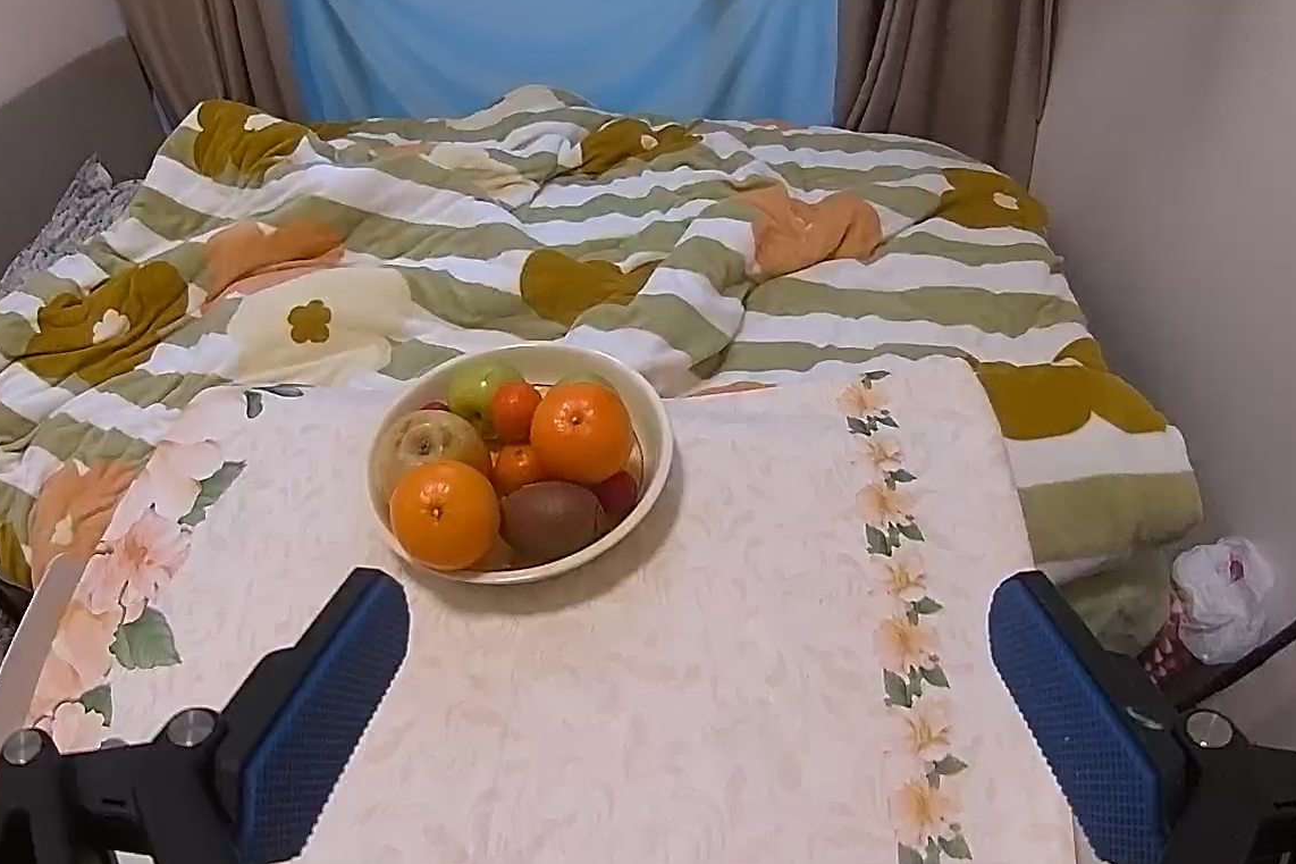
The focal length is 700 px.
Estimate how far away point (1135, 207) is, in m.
0.94
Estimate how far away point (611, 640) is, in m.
0.36
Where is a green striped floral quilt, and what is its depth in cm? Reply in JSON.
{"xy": [272, 254], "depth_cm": 92.5}
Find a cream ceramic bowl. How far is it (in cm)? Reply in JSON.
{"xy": [550, 361], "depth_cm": 49.7}
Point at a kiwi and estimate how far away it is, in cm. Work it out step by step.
Position in the image: (550, 520)
Endpoints: (504, 536), (598, 502)
Size in pixels = √((598 − 504)² + (536 − 502)²) = 100 px
Actual size ≈ 5.5 cm
Distance from the camera = focal length × actual size / size in pixels = 700 × 5.5 / 100 = 38.5 cm
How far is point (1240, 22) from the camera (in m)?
0.60
